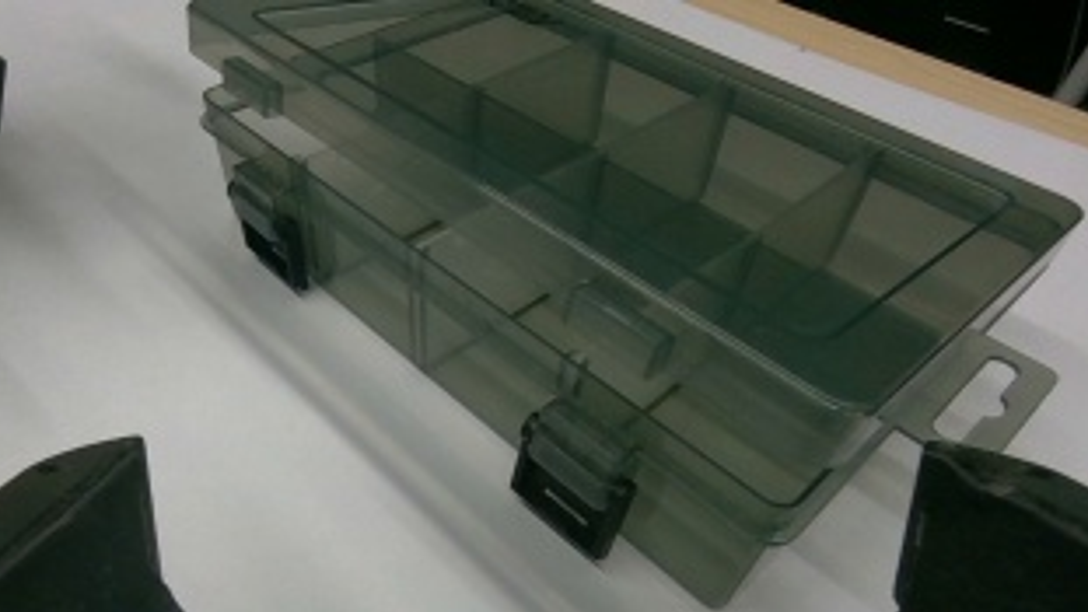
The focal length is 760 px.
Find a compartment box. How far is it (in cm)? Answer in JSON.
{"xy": [669, 365], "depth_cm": 13.2}
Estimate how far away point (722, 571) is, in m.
0.151
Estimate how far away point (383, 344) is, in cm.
21.3
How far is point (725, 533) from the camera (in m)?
0.143
